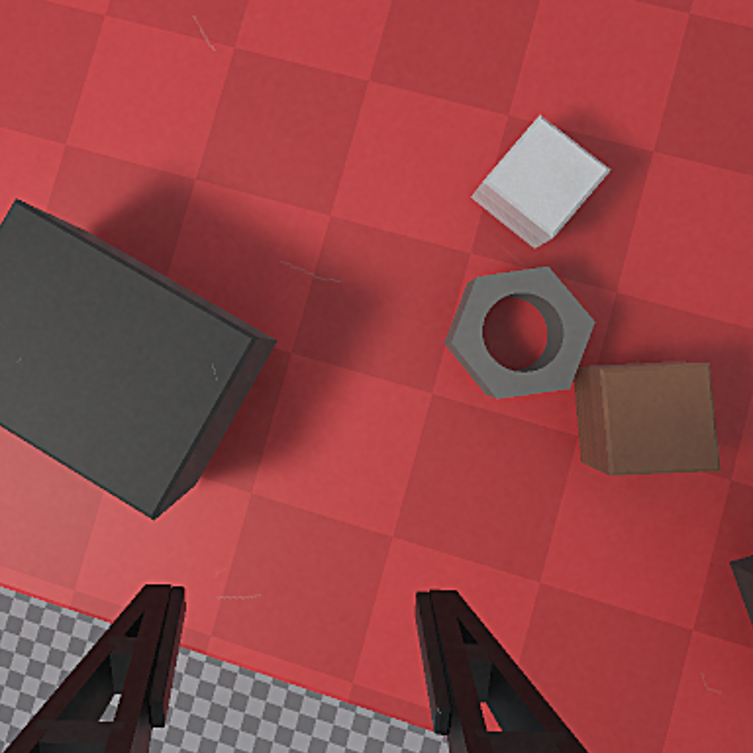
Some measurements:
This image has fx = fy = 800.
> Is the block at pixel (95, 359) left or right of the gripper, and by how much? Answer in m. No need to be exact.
left 0.06
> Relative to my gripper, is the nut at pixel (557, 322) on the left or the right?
right
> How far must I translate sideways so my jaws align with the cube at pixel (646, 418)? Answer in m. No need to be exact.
right 0.10
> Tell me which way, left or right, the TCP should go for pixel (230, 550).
left
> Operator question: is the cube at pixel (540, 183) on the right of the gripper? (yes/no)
yes
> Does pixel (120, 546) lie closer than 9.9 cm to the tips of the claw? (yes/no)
no
